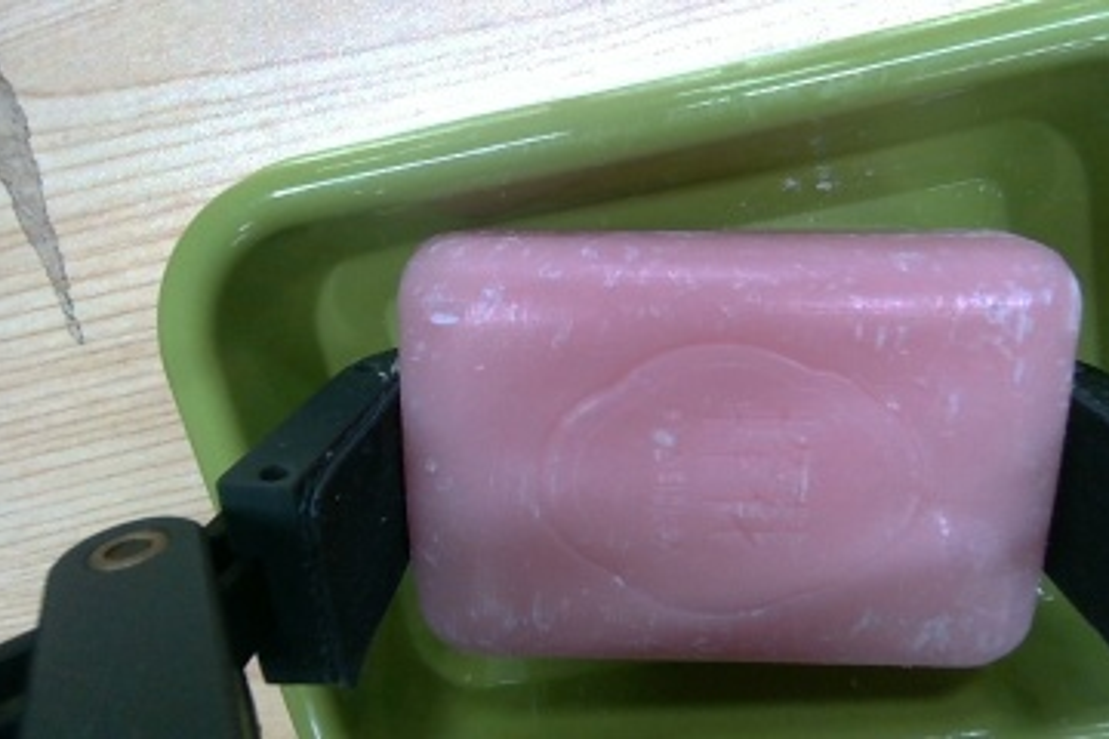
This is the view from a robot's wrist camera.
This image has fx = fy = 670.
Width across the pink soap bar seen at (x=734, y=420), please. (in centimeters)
about 4.7 centimeters
